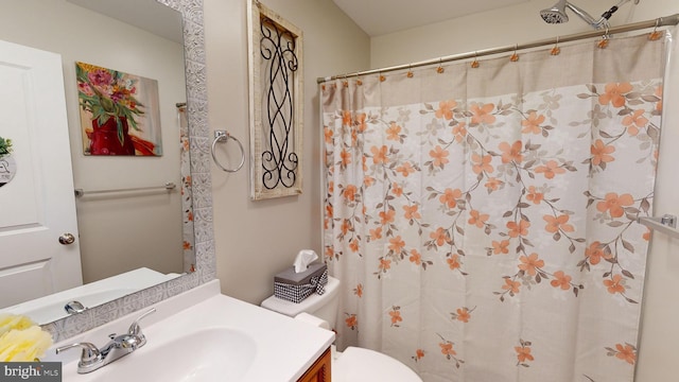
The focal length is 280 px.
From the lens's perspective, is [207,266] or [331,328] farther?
[331,328]

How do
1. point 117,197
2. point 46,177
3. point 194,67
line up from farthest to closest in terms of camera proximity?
point 194,67, point 117,197, point 46,177

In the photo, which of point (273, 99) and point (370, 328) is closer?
point (273, 99)

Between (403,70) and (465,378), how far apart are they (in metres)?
1.67

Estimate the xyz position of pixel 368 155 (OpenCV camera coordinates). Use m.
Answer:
(0.17, -0.20, 1.59)

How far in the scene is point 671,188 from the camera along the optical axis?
1.04 metres

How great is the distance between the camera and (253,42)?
1208mm

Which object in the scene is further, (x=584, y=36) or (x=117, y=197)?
(x=584, y=36)

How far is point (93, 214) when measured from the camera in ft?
2.67

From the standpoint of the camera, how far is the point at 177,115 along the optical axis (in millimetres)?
991

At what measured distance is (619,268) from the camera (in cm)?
116

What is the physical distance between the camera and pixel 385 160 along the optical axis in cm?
155

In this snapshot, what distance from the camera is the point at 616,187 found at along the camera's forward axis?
1.13 m

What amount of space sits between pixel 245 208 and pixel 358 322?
1052 millimetres

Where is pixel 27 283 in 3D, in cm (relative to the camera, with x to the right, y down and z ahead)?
(-80, 24, 71)

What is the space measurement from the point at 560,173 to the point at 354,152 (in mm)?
978

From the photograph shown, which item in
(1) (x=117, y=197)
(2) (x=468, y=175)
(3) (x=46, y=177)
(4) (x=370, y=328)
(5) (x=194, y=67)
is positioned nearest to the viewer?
(3) (x=46, y=177)

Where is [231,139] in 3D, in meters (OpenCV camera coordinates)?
(-0.45, -0.21, 1.16)

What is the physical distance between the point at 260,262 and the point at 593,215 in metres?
1.49

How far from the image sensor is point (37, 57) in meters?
0.70

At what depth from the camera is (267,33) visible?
1320 millimetres

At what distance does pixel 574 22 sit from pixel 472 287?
1678 mm

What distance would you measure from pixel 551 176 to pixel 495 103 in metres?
0.40
